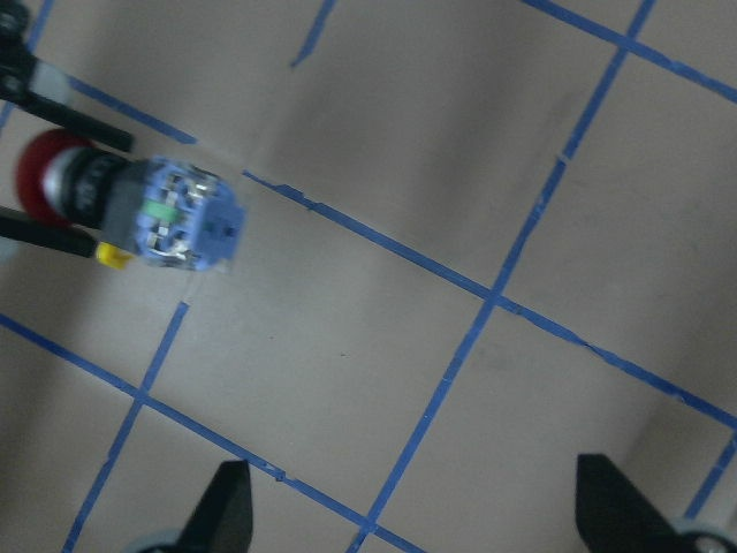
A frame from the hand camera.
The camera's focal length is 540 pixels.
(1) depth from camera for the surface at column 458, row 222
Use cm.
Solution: I'd say 47.0 centimeters.
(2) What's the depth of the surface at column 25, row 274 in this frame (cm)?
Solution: About 51.7 centimeters.
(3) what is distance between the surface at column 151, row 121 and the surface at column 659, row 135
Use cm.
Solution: Approximately 44.7 centimeters.
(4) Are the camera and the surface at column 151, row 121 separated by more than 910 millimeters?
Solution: No.
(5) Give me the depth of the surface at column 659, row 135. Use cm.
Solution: The depth is 44.7 centimeters.
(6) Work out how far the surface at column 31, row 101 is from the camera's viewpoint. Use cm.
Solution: It's 32.1 centimeters away.
